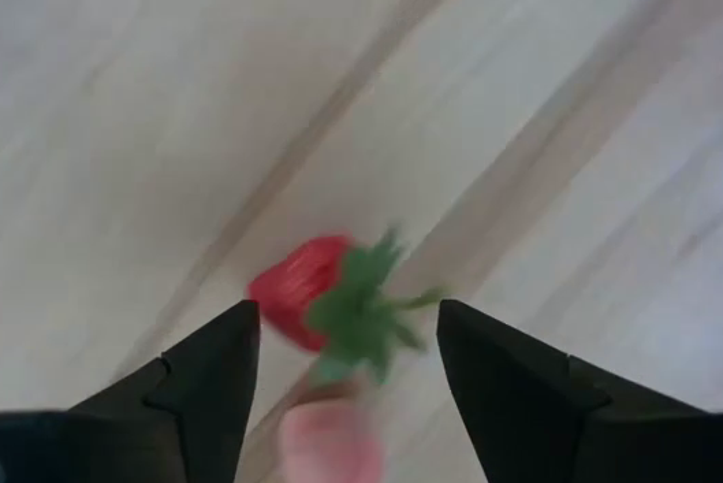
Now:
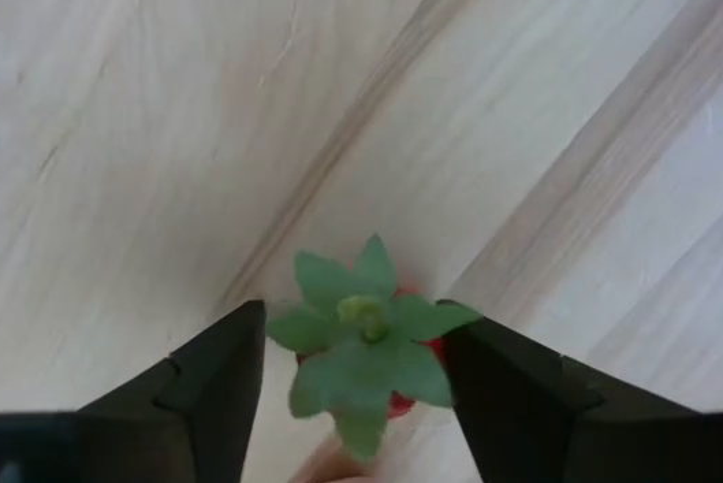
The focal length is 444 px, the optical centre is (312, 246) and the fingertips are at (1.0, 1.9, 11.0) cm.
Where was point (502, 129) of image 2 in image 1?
[471, 104]
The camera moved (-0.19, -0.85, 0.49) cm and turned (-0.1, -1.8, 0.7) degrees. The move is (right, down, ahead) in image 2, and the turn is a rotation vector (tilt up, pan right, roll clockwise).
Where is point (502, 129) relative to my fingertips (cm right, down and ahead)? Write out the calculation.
In image 1: (471, 104)
Lens distortion: small
Corrected for the turn = (471, 104) rotated by (0.1, 1.8, -0.7) degrees = (485, 99)
Shift in y = 99 - 129 = -30 px
Pixels from centre = 99 - 246 = -147 px
Depth = (focal length × move down - pixels from centre × move ahead) / shift = (444 × (-0.85) - (-147) × 0.49) / (-30) = (-377.4 - (-72.03)) / (-30) = -305.37 / (-30) = 10.2 cm
Right of the camera = (x - centre x) × depth / focal length = (502 - 312) × 10.2 / 444 = 4.4 cm
Down from the camera = (y - centre y) × depth / focal length = (129 - 246) × 10.2 / 444 = -2.7 cm
From the fingertips = (right, down, depth) - fingertips = (4.4, -2.7, 10.2) - (1.0, 1.9, 11.0) = (3.4, -4.6, -0.8) cm
Between the fingers? no
